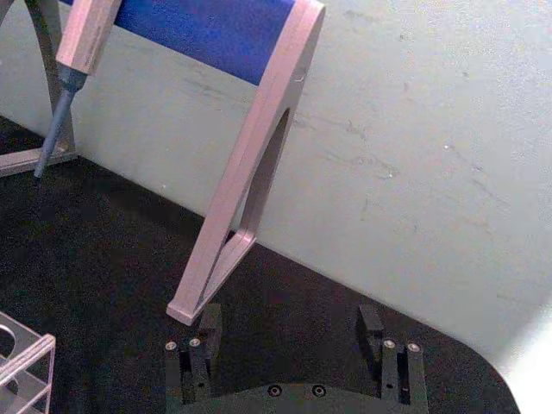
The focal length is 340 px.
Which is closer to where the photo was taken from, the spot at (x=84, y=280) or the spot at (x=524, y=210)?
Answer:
spot at (x=84, y=280)
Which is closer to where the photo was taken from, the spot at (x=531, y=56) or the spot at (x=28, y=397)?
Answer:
spot at (x=28, y=397)
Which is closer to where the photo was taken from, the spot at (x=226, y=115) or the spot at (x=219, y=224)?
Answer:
spot at (x=219, y=224)
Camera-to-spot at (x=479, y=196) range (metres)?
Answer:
0.370
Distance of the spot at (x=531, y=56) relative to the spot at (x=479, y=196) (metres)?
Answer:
0.141
